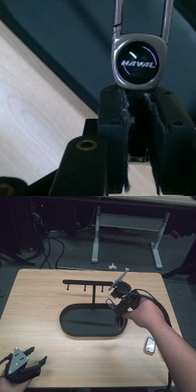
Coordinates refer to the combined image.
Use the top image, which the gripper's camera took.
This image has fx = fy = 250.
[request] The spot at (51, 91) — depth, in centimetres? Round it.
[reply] approximately 28 centimetres
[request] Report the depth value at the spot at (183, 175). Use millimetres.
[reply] approximately 77 millimetres
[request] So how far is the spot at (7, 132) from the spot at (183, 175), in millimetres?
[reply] approximately 236 millimetres
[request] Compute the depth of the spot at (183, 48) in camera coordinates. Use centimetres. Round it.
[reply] approximately 27 centimetres
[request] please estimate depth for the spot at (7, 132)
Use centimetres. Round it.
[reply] approximately 28 centimetres
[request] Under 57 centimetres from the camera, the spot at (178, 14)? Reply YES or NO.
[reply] YES
